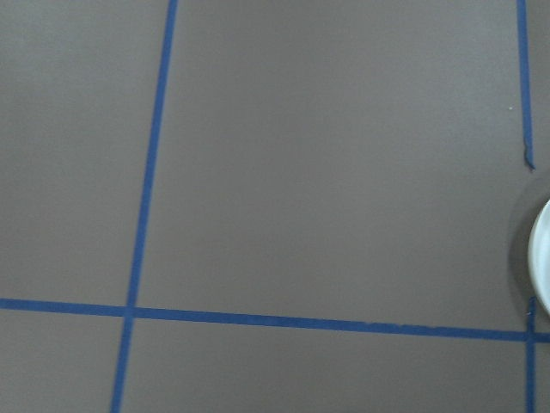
please estimate depth for the surface at 12,401
A. 180 millimetres
B. 376 millimetres
-> B.
What distance separates the surface at 119,396 from the camera?
A. 701 millimetres
B. 380 millimetres
-> B.
How far away from the viewer does the surface at 143,281 sit?
A. 278 millimetres
B. 398 millimetres
-> B.
Depth estimate for the surface at 467,108, please.
A. 437 millimetres
B. 641 millimetres
C. 299 millimetres
D. 939 millimetres
-> A.
How far away does the surface at 405,106 sit from the point where this was shot?
A. 436 millimetres
B. 276 millimetres
-> A.
How far apart are the surface at 467,108 and the surface at 12,401 in real space, point to point?
A. 1088 millimetres
B. 549 millimetres
C. 772 millimetres
D. 390 millimetres
-> B.
